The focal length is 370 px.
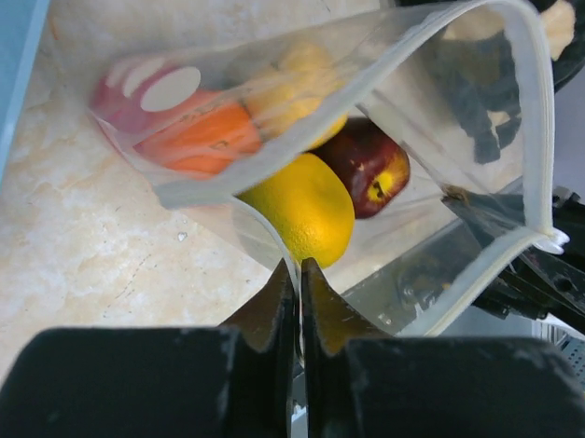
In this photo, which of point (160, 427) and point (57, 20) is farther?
point (57, 20)

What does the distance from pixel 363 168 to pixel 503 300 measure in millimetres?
310

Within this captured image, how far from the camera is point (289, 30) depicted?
35.3 cm

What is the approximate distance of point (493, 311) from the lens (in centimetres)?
45.8

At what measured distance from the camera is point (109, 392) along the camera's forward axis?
3.1 centimetres

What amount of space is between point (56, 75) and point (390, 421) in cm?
32.5

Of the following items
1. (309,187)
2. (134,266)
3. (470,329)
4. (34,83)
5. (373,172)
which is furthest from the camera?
(470,329)

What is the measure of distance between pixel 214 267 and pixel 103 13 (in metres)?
0.236

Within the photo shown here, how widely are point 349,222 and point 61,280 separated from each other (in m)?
0.249

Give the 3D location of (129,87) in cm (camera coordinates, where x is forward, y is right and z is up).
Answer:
(27.9, -12.5, 10.1)

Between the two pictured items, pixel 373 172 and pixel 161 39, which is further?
pixel 161 39

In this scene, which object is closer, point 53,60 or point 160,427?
point 160,427

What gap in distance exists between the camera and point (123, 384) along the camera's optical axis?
31 mm

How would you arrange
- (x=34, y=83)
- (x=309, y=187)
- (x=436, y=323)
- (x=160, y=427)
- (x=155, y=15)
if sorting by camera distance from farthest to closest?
1. (x=155, y=15)
2. (x=34, y=83)
3. (x=309, y=187)
4. (x=436, y=323)
5. (x=160, y=427)

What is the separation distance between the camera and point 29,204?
27.9 centimetres

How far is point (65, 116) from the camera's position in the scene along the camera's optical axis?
27.8 cm

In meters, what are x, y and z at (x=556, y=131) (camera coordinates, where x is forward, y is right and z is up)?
(0.634, 0.470, 0.155)

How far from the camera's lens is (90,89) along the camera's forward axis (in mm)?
282

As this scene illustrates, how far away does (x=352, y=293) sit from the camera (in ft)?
1.577

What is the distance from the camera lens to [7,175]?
268mm

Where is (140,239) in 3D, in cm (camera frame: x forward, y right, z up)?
(32.8, -13.6, -1.9)

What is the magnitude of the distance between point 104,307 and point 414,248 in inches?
15.86

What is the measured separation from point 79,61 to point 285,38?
0.590ft
